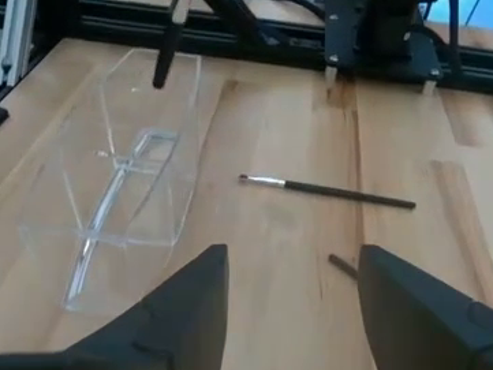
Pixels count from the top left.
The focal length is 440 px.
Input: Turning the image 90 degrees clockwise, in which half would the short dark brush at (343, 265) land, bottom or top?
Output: bottom
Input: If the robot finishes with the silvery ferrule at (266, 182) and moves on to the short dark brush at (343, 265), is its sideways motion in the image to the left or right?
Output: right
